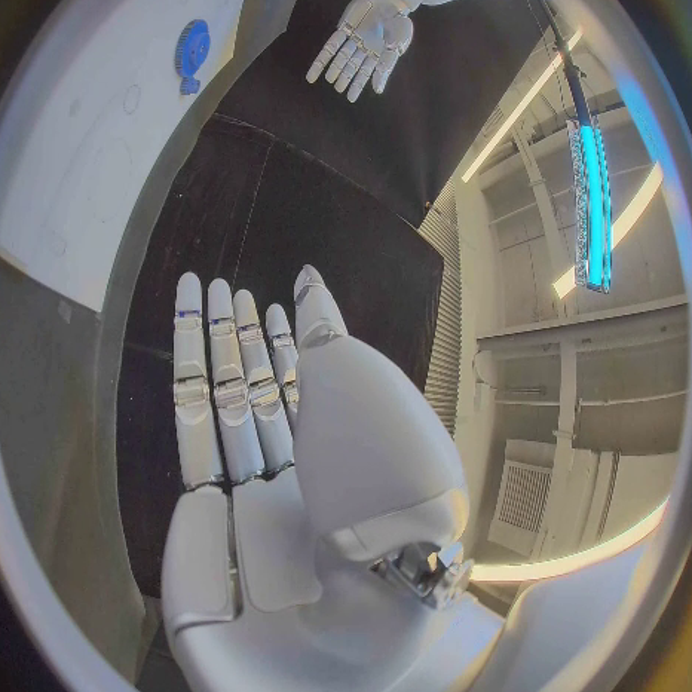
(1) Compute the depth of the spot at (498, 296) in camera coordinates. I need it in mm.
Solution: 2163 millimeters
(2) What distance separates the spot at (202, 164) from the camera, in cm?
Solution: 51.5 centimeters
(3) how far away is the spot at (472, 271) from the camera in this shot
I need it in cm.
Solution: 177.6 centimeters
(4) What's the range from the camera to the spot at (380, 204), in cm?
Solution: 97.4 centimeters
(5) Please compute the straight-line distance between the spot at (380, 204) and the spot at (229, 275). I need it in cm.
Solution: 81.5 centimeters
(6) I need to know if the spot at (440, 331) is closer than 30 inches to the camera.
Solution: Nope
